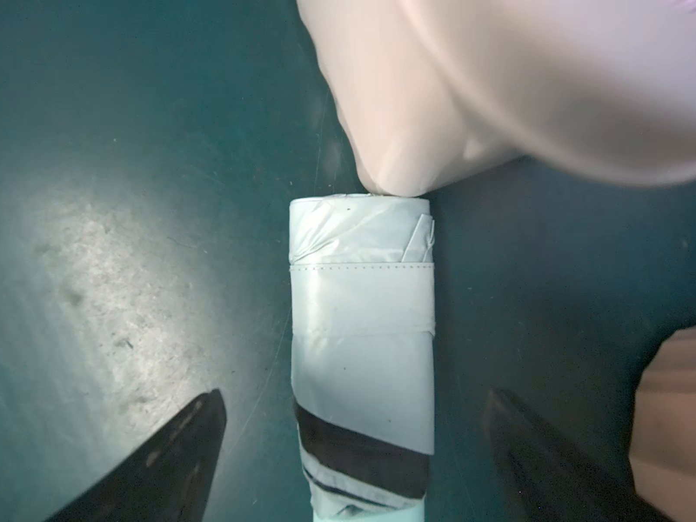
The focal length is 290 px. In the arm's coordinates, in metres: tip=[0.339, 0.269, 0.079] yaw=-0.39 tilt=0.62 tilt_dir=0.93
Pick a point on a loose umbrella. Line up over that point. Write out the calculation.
Loose umbrella: at (362, 316)
Spot straight below the gripper: (338, 383)
Error right in the image ≈ 0.011 m
Error up in the image ≈ 0.026 m
Image right, in the arm's axes = (cos(yaw), sin(yaw)) = (cos(-0.39), sin(-0.39)) = (0.925, -0.380)
Image up, in the arm's axes = (-sin(yaw), cos(yaw)) = (0.380, 0.925)
Move = error right × image right + error up × image up = 0.011 × (0.925, -0.380) + 0.026 × (0.380, 0.925) = (0.020, 0.020) m
New position = tip + move = (0.339, 0.269) + (0.020, 0.020) = (0.359, 0.289) m
Length of the move = √(0.020² + 0.020²) = 0.028 m
Lined up before the move (within 0.02 m)? 0.028 ≥ 0.02, so no
